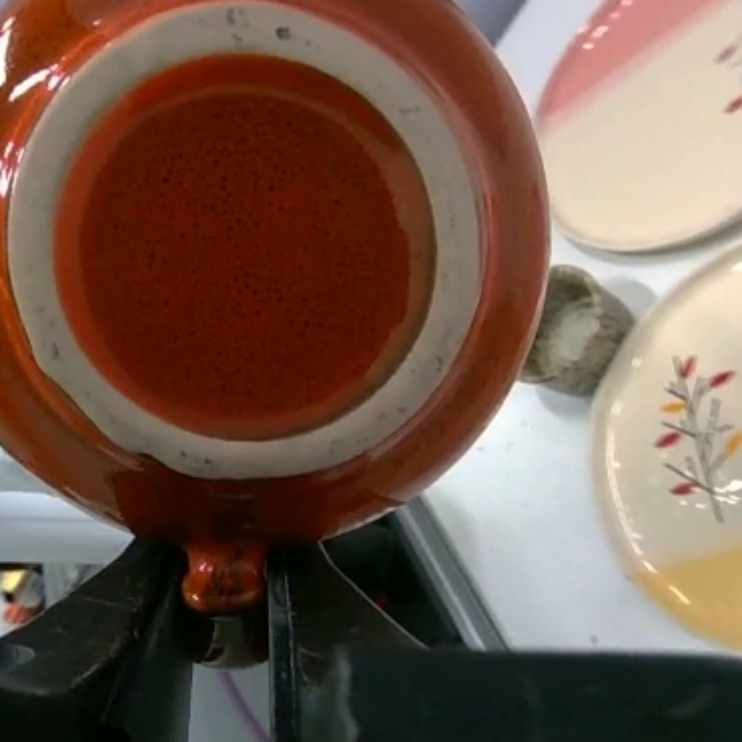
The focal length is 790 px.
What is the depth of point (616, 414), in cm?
43.9
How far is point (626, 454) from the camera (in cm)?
42.7
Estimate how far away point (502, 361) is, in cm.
11.0
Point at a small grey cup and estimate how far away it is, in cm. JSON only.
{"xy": [588, 323], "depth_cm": 44.9}
